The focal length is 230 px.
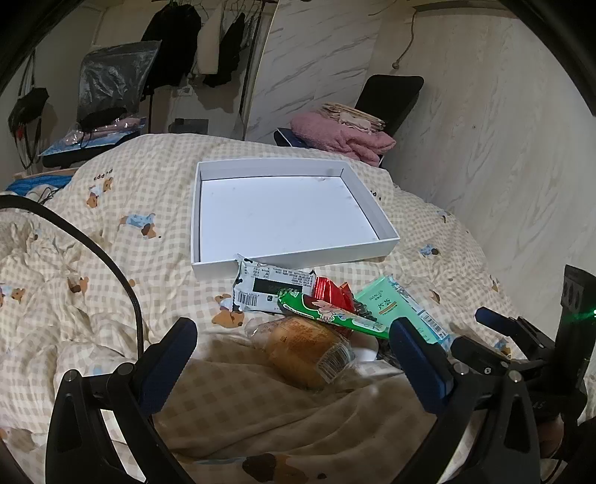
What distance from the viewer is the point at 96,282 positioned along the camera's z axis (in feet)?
0.675

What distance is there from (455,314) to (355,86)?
1473 millimetres

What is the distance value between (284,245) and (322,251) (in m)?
0.062

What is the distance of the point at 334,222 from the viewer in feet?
1.127

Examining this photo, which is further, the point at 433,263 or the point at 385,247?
the point at 433,263

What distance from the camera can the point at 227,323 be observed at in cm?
20.6

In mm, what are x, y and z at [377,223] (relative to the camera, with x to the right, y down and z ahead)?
(133, -47, 337)

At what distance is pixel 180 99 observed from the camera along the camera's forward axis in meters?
1.384

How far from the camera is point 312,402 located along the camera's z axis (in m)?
0.145

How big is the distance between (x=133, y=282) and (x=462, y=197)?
91.0 centimetres

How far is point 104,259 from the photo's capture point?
0.729 feet

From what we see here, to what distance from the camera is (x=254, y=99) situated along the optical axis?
3.723 ft

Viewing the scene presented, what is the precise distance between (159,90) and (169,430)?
2.034m

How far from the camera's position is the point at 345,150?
75.3 centimetres

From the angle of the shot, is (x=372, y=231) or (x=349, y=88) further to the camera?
(x=349, y=88)

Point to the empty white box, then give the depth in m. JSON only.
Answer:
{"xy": [294, 256], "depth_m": 0.254}

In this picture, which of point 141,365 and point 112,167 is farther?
point 112,167

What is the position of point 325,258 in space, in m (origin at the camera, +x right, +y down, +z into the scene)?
(0.040, 0.005, 0.275)
